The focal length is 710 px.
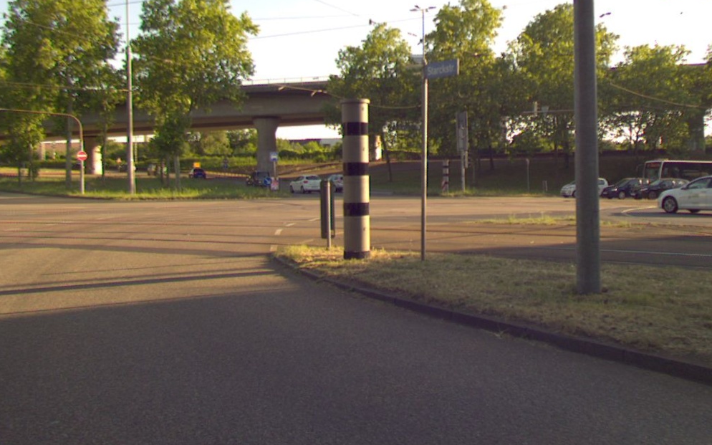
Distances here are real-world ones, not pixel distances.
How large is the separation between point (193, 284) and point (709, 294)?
621 centimetres

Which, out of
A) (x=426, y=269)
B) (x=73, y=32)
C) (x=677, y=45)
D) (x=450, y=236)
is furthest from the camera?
(x=677, y=45)

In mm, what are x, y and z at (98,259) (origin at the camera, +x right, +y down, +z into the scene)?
(-4299, 594, 12544)

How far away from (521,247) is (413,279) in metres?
4.70

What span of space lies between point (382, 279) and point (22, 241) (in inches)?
450

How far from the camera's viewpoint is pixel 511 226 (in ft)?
56.5

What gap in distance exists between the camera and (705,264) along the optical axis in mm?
9327

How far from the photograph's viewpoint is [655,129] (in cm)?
6092

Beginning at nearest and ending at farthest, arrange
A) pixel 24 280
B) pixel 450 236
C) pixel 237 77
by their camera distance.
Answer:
1. pixel 24 280
2. pixel 450 236
3. pixel 237 77

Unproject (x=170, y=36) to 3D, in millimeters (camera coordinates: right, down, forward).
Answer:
(-14740, -14580, 58128)

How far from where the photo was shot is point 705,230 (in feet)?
47.5

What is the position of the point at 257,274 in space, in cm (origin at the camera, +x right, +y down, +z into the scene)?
(-135, 69, 1019)

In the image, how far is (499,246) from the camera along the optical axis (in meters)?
12.7

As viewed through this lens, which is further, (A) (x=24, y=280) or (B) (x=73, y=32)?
(B) (x=73, y=32)

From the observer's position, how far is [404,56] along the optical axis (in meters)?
78.6

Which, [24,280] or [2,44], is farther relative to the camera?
[2,44]

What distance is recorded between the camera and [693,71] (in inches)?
2895

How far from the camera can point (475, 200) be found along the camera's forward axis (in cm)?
4355

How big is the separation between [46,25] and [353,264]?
5020 centimetres

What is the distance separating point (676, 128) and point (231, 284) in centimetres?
6324

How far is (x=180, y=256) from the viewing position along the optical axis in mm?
12707

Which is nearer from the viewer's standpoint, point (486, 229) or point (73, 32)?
point (486, 229)

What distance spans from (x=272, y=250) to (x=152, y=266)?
2.26 m
